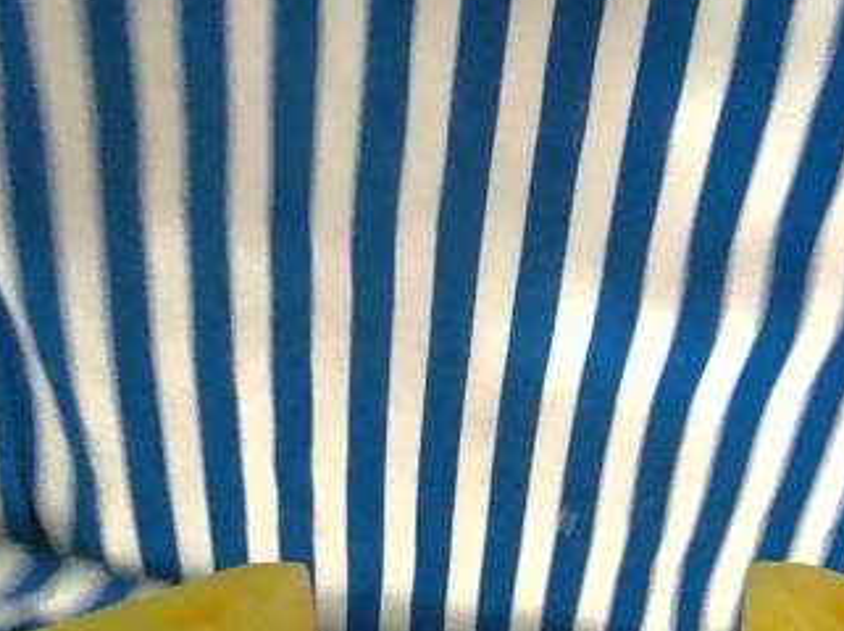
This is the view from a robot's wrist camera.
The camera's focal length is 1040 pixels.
Forward gap along the approach axis between gripper tips and the striped cloth seen at 527,114?
[A] 4 cm
[B] 2 cm
[C] 7 cm
[D] 15 cm
-> [A] 4 cm
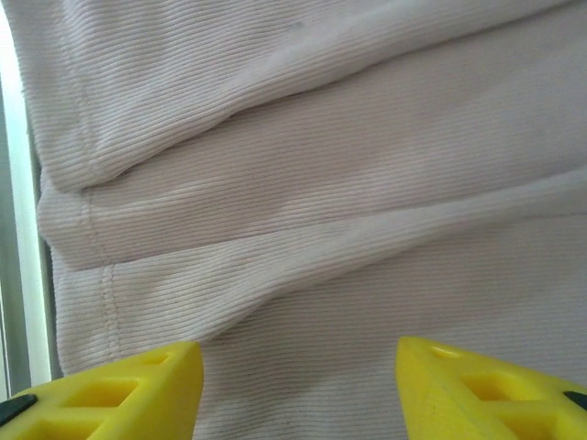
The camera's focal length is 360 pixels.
Forward gap along the approach axis between gripper tips and the cloth seen at 404,197?
[A] 2 cm
[B] 1 cm
[C] 8 cm
[D] 4 cm
-> [D] 4 cm
